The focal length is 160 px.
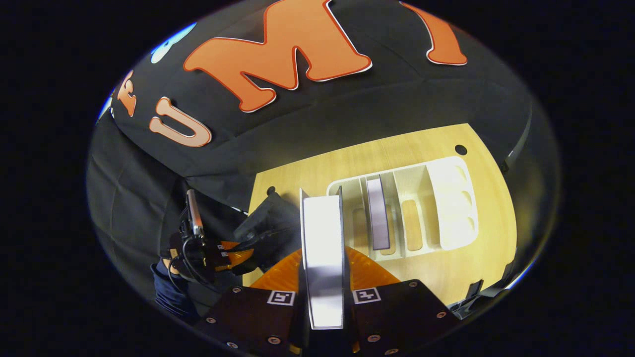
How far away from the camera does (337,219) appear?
4.58 inches

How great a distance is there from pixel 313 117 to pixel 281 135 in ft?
0.47

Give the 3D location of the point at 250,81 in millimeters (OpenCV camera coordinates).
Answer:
(-160, -270, 276)

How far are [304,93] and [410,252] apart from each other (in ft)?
1.89

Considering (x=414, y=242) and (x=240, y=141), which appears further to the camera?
(x=240, y=141)

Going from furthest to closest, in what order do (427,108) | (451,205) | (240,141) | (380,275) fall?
(240,141), (427,108), (451,205), (380,275)

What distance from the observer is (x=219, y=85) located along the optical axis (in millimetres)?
262

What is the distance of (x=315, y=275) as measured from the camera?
10.3 cm

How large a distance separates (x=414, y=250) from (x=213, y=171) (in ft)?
3.30

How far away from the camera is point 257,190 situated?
2.604ft

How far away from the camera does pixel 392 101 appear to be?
0.37 metres

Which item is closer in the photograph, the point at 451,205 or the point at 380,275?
the point at 380,275

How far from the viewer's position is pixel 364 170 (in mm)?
573

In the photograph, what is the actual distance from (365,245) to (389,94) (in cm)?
50.5

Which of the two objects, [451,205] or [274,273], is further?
[451,205]

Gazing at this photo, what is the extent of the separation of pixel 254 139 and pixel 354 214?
0.46 meters

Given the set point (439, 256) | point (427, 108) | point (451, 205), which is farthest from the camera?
point (427, 108)

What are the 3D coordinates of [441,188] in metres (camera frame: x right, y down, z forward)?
(0.278, 0.015, 0.279)

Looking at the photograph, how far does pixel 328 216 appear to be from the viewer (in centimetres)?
11.8

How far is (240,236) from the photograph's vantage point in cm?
58.0

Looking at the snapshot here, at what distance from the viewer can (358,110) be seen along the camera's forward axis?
418 mm

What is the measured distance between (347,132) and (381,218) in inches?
15.47

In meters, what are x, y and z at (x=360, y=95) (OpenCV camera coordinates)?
(0.113, -0.266, 0.357)
